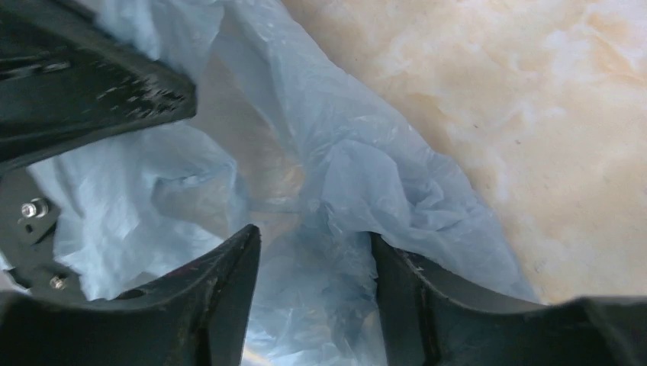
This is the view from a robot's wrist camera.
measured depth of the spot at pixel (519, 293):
135 millimetres
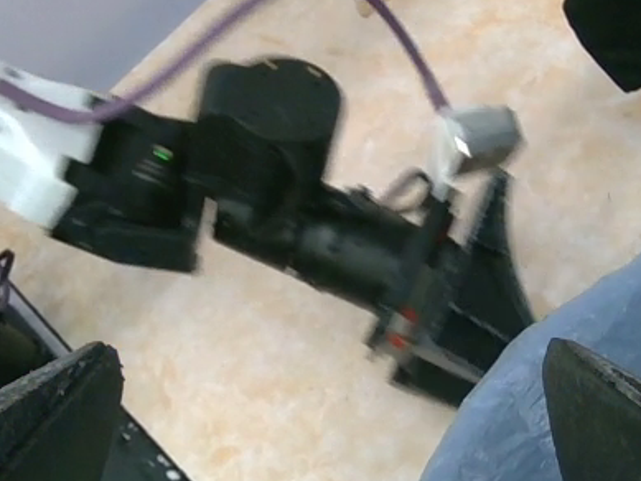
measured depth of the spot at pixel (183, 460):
541 millimetres
